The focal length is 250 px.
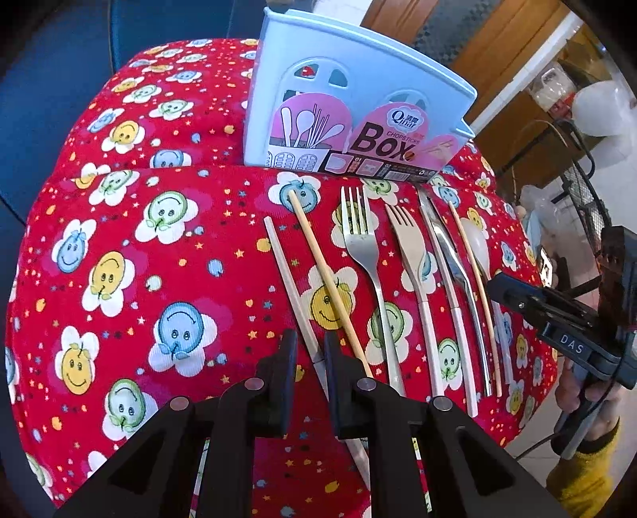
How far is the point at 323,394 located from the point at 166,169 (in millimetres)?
178

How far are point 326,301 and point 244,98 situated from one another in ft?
0.67

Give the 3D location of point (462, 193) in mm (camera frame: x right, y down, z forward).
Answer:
(165, -88, 226)

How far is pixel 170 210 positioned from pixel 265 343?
9.8 centimetres

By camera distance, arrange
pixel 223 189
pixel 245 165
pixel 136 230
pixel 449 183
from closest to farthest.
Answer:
pixel 136 230, pixel 223 189, pixel 245 165, pixel 449 183

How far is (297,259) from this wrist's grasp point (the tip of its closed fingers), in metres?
0.04

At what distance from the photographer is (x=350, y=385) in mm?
83

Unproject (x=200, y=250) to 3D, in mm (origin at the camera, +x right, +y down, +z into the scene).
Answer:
(-63, -13, 128)

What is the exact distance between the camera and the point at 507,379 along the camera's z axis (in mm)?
155

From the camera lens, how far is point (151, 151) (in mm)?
151

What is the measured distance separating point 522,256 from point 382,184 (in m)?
0.23

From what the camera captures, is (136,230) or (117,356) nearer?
(117,356)

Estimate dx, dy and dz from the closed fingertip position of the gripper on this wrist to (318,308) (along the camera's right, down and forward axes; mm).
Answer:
(3, -15, 8)

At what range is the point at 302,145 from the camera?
0.494 ft

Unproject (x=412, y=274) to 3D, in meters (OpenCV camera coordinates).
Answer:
(0.069, 0.001, 0.161)

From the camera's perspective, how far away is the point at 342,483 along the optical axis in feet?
0.33

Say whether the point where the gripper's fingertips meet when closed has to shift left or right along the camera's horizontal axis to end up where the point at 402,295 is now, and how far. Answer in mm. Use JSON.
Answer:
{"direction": "right", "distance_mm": 60}

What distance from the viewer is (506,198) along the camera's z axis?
43.3cm

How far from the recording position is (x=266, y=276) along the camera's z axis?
0.442ft

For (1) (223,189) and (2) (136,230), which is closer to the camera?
(2) (136,230)

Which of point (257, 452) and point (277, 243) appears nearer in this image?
point (257, 452)

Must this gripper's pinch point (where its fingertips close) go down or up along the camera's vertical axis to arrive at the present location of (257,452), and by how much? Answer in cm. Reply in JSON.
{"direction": "down", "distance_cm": 5.7}

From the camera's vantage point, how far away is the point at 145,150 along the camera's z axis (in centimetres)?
14.9

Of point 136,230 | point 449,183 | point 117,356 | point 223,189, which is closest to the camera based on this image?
point 117,356

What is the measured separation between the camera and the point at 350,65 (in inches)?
3.84

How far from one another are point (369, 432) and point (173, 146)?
22.9 centimetres

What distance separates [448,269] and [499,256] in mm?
103
